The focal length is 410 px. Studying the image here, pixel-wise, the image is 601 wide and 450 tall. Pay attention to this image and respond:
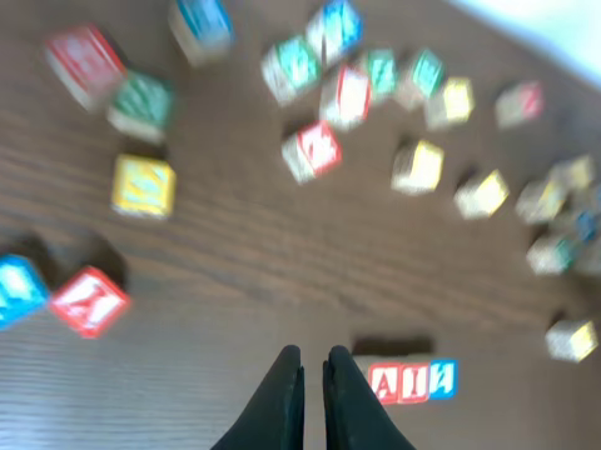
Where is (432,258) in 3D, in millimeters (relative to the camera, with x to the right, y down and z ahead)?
(127, 32, 388)

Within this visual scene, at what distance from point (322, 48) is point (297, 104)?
0.179ft

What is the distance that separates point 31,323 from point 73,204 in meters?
0.075

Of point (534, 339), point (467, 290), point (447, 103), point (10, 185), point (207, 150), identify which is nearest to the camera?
point (10, 185)

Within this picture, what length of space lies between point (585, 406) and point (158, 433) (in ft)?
1.591

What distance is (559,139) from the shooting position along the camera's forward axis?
1.645 feet

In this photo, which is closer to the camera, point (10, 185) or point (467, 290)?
point (10, 185)

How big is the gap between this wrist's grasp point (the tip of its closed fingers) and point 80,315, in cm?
18.4

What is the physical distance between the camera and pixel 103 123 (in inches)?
10.77

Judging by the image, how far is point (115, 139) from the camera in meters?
0.276

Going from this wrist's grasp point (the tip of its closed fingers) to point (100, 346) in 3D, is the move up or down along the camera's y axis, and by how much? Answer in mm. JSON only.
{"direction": "down", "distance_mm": 44}

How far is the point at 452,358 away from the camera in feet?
1.269

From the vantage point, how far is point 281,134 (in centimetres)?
33.0

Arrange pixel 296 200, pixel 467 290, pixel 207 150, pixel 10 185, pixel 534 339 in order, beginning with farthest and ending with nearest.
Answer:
pixel 534 339 > pixel 467 290 > pixel 296 200 > pixel 207 150 > pixel 10 185

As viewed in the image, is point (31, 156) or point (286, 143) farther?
point (286, 143)

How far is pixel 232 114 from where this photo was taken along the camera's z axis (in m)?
0.313

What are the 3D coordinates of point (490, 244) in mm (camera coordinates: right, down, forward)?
(201, 21, 425)

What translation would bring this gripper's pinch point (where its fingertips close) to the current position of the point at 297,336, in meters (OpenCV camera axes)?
(-0.004, 0.054, 0.223)

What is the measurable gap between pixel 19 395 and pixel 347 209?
10.21 inches

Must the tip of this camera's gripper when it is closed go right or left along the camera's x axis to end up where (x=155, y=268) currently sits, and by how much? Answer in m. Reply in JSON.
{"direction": "left", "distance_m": 0.100}

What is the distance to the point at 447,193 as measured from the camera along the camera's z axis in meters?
0.405

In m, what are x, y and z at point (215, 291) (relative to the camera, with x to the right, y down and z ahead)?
(-0.061, 0.048, 0.294)

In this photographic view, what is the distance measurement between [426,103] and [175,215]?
264mm

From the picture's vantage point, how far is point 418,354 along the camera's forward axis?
0.369m

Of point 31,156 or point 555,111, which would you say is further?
point 555,111

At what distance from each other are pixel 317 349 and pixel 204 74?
23.0 cm

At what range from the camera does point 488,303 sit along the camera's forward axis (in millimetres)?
417
